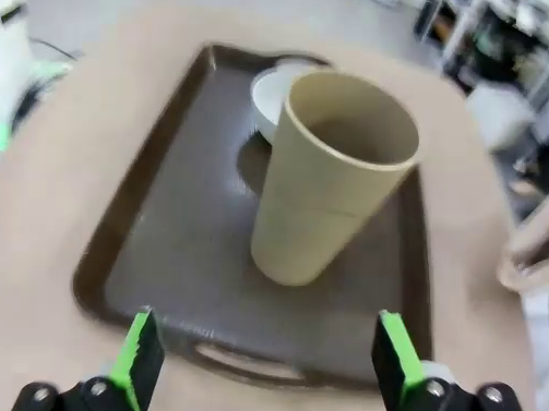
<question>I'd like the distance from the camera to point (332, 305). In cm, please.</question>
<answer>Roughly 31.9 centimetres</answer>
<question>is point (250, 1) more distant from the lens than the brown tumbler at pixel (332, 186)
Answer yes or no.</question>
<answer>Yes</answer>
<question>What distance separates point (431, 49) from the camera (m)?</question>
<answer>Roughly 2.847 metres</answer>
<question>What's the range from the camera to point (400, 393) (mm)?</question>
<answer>Roughly 96 millimetres</answer>
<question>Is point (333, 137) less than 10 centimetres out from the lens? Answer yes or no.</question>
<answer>No</answer>
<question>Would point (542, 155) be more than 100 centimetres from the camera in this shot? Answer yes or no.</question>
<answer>Yes</answer>
